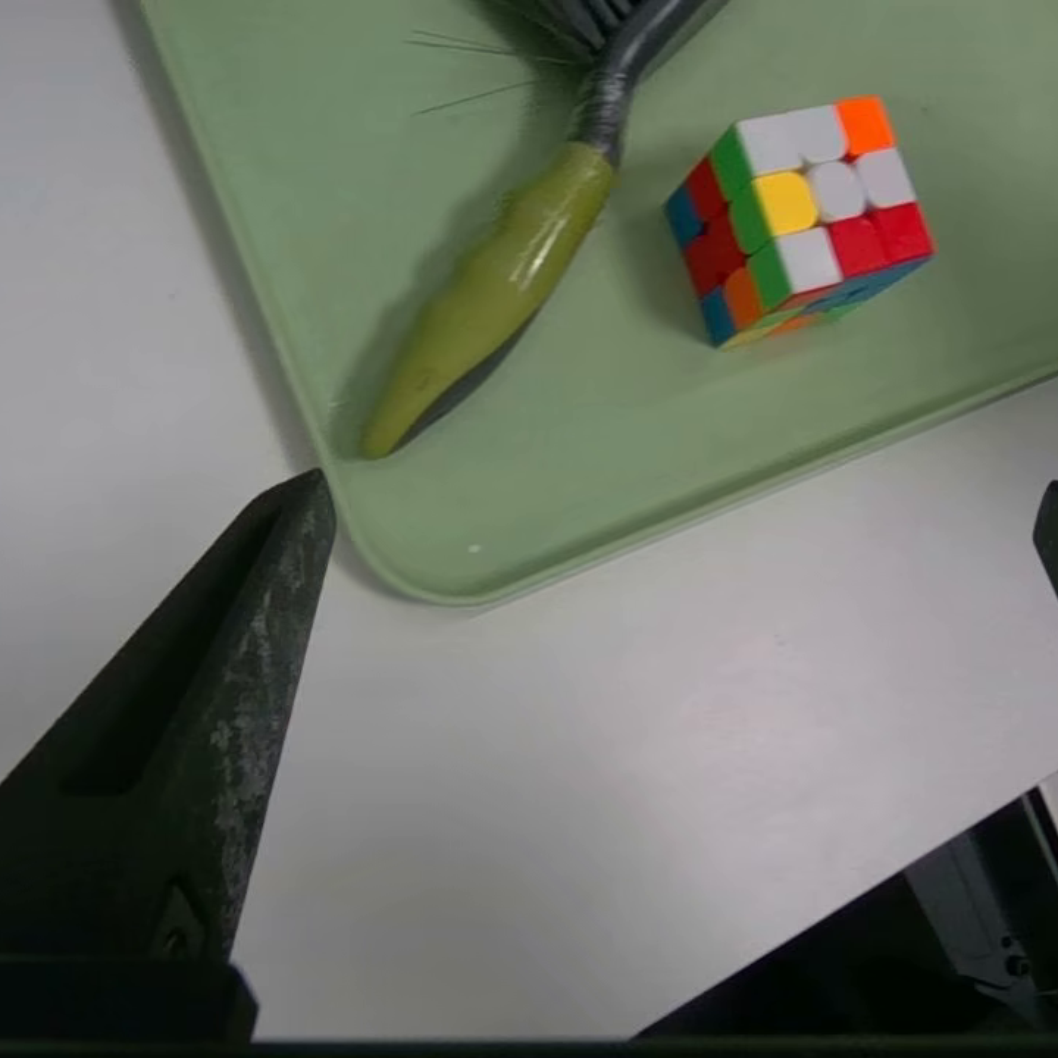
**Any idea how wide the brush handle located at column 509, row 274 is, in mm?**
approximately 25 mm

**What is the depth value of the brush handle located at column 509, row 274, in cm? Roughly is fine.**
approximately 28 cm

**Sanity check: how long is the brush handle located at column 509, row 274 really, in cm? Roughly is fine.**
approximately 12 cm

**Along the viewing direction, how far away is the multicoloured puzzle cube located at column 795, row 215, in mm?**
approximately 279 mm

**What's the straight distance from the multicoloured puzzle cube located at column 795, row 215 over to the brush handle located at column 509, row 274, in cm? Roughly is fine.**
approximately 9 cm

